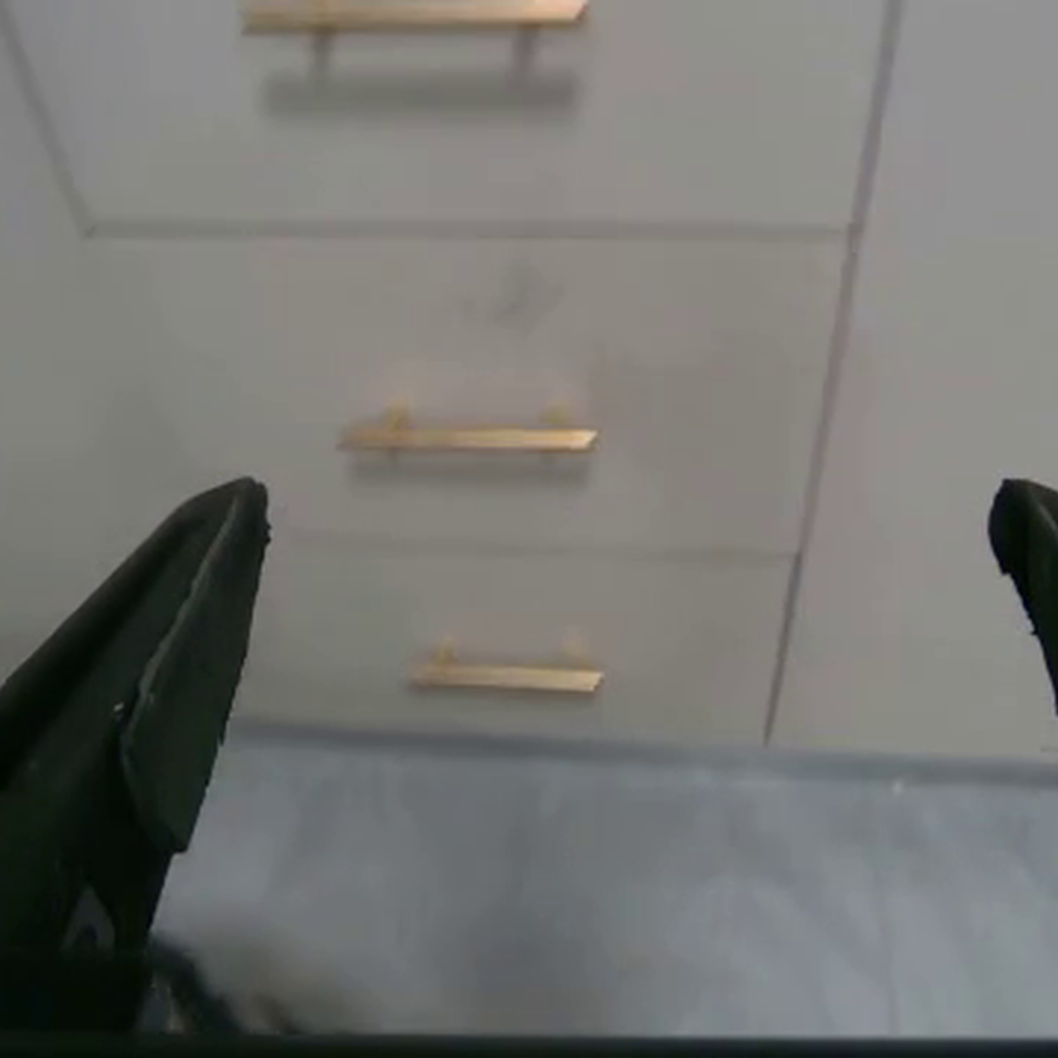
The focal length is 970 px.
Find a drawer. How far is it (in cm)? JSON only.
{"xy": [665, 116], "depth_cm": 44.9}
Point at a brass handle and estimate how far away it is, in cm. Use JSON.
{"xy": [389, 436], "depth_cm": 59.2}
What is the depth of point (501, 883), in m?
0.800
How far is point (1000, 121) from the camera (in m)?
0.438
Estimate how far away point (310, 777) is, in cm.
86.8
